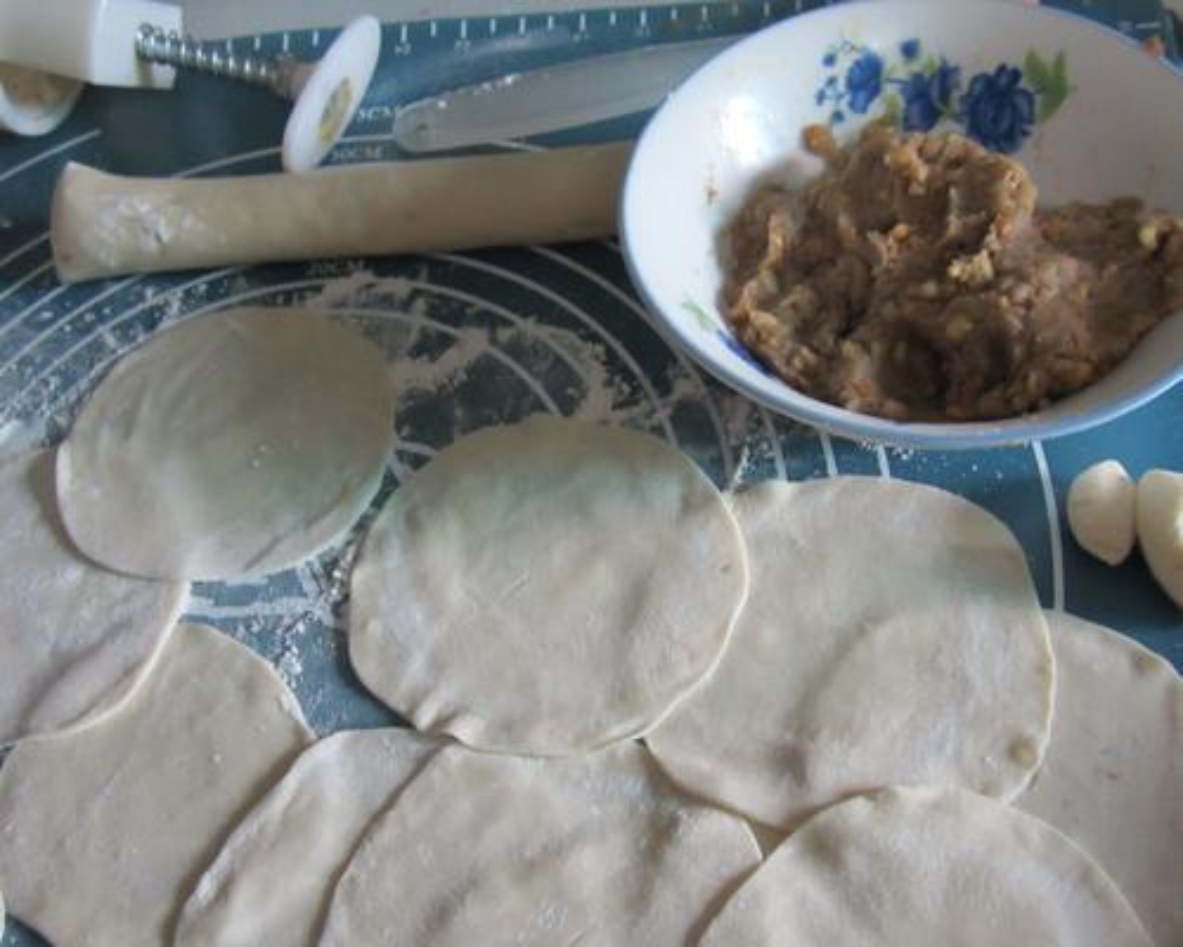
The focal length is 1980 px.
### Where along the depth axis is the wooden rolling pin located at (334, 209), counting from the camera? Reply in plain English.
631 mm from the camera.

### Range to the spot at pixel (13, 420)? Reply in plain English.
627 mm from the camera.

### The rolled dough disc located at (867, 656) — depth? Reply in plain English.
Maybe 547 mm.

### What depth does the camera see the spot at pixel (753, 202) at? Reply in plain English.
596 mm, roughly.

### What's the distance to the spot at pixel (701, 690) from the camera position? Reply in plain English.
The spot at pixel (701, 690) sits about 550 mm away.

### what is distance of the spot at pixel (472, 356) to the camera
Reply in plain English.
624 mm or so.

